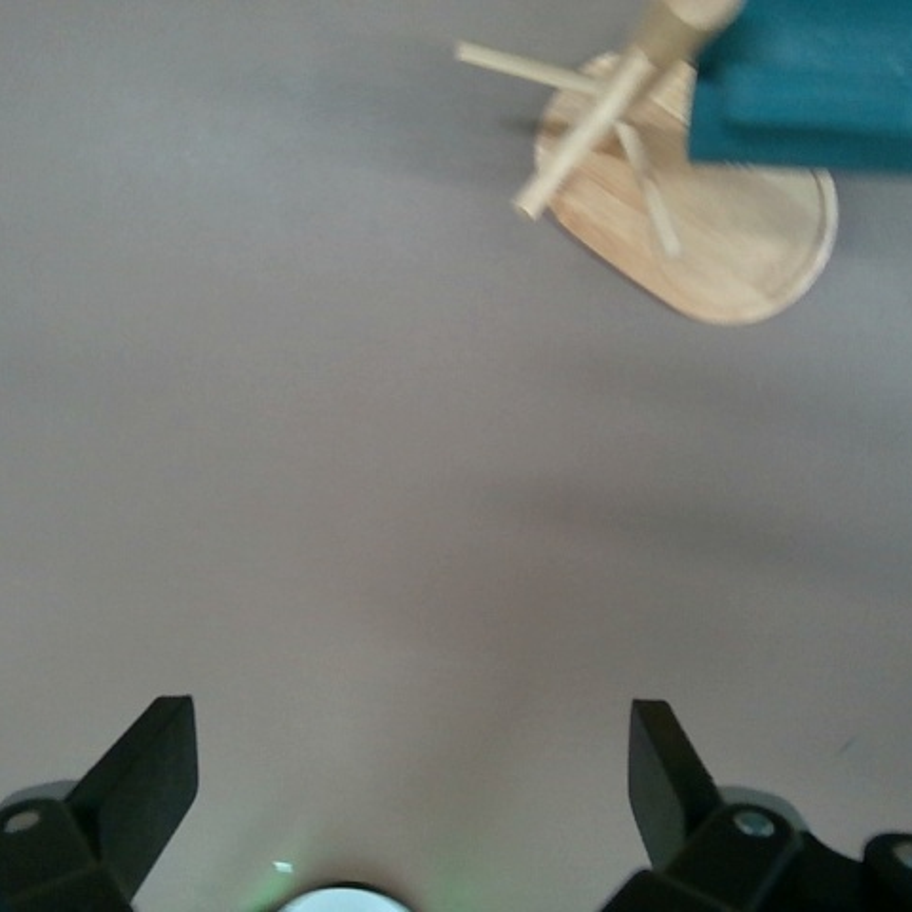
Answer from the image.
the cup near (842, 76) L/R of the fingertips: Right.
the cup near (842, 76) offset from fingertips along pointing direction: 11.5 cm.
